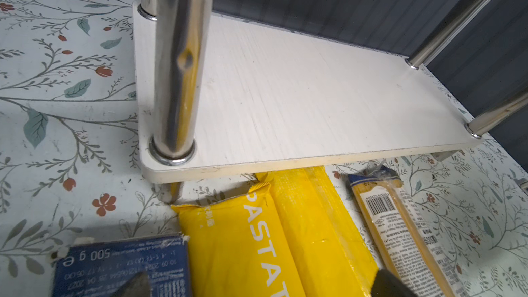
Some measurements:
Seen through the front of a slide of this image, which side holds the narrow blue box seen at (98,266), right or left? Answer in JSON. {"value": "left"}
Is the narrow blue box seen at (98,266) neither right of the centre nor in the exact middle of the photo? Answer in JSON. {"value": "yes"}
